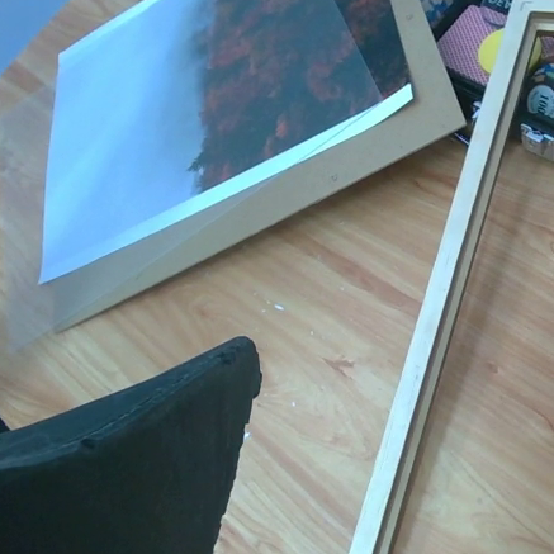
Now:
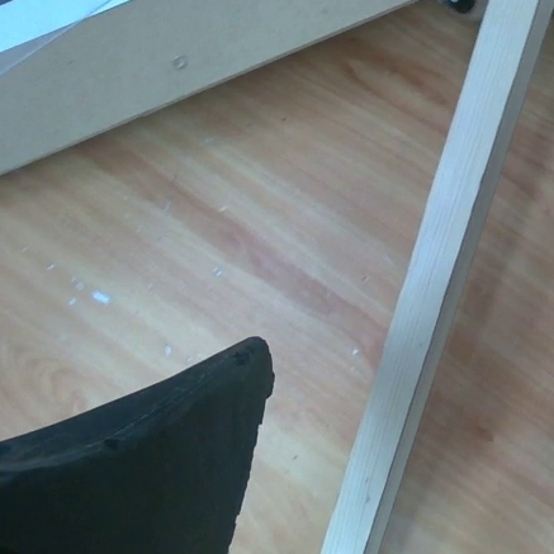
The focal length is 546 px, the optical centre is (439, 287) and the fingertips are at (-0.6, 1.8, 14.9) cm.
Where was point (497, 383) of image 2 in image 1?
[498, 337]
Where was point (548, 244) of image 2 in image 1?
[525, 258]
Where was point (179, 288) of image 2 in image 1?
[321, 298]
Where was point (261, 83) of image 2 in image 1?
[368, 193]
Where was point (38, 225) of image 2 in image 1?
[251, 272]
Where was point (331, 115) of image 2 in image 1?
[405, 204]
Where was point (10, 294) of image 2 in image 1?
[232, 309]
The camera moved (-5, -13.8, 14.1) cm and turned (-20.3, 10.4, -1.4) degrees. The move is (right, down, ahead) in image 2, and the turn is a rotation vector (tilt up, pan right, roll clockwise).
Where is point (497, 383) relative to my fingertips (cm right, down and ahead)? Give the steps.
Same point in image 1: (498, 337)
Lens distortion: small
With the camera's turn undone = (498, 337) rotated by (20.3, -10.4, 1.4) degrees = (399, 140)
Shift in y = 140 - 383 = -243 px
Pixels from centre = 140 - 287 = -147 px
Depth = (focal length * move down - pixels from centre * move ahead) / shift = (546 * (-13.8) - (-147) * 14.1) / (-243) = (-7534.8 - (-2072.7)) / (-243) = -5462.1 / (-243) = 22.5 cm
Right of the camera = (x - centre x) * depth / focal length = (497 - 439) * 22.5 / 546 = 2.4 cm
Down from the camera = (y - centre y) * depth / focal length = (383 - 287) * 22.5 / 546 = 4.0 cm
Offset = (right, down, depth) - fingertips = (2.4, 4.0, 22.5) - (-0.6, 1.8, 14.9) = (3.0, 2.2, 7.6) cm
Between the fingers? no
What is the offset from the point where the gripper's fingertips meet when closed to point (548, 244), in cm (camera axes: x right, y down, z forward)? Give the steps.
Same point in image 1: (525, 258)
Lens distortion: small
With the camera's turn undone = (525, 258) rotated by (20.3, -10.4, 1.4) degrees = (430, 54)
Shift in y = 54 - 244 = -190 px
Pixels from centre = 54 - 287 = -233 px
Depth = (focal length * move down - pixels from centre * move ahead) / shift = (546 * (-13.8) - (-233) * 14.1) / (-190) = (-7534.8 - (-3285.3)) / (-190) = -4249.5 / (-190) = 22.4 cm
Right of the camera = (x - centre x) * depth / focal length = (548 - 439) * 22.4 / 546 = 4.5 cm
Down from the camera = (y - centre y) * depth / focal length = (244 - 287) * 22.4 / 546 = -1.8 cm
Offset = (right, down, depth) - fingertips = (4.5, -1.8, 22.4) - (-0.6, 1.8, 14.9) = (5.1, -3.6, 7.5) cm
Between the fingers? no
